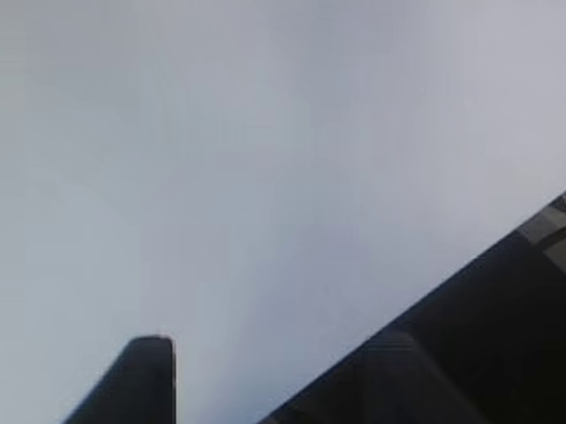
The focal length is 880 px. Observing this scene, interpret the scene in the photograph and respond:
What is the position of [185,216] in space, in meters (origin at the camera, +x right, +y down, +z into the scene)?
(-0.037, 0.002, 0.332)

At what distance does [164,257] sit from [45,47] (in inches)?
3.48

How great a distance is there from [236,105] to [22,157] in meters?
0.081

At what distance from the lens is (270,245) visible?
34.1 centimetres

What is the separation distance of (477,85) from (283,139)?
8.2 cm

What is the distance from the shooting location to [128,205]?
1.073ft

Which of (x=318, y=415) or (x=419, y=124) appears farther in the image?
(x=318, y=415)

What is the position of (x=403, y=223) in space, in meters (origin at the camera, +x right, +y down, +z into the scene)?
(0.048, 0.005, 0.353)

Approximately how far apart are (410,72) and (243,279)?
0.104 metres

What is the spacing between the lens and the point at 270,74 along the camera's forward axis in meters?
0.333

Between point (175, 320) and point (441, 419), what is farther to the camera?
point (175, 320)

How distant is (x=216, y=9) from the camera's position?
32.5 cm

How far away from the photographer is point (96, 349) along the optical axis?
0.331m

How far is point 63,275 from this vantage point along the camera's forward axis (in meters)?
0.325

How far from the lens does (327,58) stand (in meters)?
0.337

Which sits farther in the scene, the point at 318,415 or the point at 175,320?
the point at 318,415

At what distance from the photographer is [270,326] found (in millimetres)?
345

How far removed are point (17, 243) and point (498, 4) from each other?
20.7 cm

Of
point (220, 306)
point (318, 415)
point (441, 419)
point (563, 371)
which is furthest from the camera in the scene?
point (318, 415)

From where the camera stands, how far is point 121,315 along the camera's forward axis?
33.1 centimetres

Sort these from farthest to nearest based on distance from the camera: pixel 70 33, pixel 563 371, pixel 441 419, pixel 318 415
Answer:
pixel 318 415, pixel 563 371, pixel 70 33, pixel 441 419

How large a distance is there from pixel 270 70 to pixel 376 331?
112 mm

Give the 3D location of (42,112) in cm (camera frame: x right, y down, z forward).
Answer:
(-8.7, -3.6, 31.5)
